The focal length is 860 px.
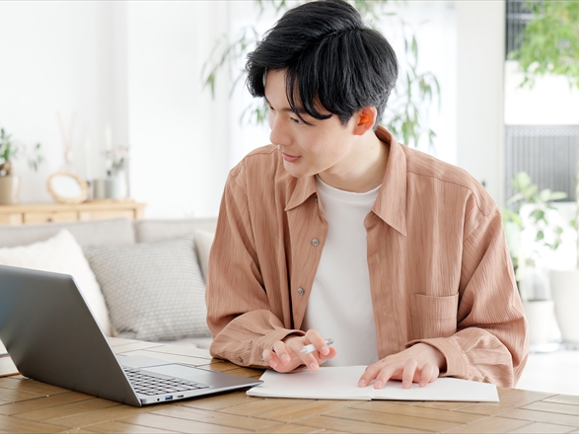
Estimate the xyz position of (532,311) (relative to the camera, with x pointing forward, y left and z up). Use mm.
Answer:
(4790, -1345, -522)

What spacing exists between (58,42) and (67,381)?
4583 mm

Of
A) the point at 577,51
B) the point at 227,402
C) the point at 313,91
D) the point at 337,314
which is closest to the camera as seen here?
the point at 227,402

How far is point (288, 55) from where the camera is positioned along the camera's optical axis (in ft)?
4.42

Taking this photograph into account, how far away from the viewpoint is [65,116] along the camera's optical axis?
17.9ft

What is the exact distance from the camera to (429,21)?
530 centimetres

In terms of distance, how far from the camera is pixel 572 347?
4.90m

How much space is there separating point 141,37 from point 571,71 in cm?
262

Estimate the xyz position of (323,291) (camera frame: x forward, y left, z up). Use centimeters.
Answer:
(159, -6, -14)

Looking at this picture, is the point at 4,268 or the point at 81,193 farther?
the point at 81,193

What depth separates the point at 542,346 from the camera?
482cm

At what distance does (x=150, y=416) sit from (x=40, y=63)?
4695 millimetres

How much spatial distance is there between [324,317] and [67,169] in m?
4.07

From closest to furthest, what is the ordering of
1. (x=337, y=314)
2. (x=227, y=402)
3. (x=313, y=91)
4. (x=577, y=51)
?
(x=227, y=402), (x=313, y=91), (x=337, y=314), (x=577, y=51)

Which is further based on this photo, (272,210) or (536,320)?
(536,320)

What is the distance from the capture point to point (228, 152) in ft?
18.8

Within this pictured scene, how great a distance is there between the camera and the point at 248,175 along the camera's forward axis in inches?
63.7

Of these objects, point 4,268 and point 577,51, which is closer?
point 4,268

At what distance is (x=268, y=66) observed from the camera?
1368mm

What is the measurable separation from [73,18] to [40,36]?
10.2 inches

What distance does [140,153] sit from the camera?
548 cm

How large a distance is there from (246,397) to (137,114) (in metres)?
4.52

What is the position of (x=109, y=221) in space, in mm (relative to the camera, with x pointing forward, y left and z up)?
(3786, 798, -20)
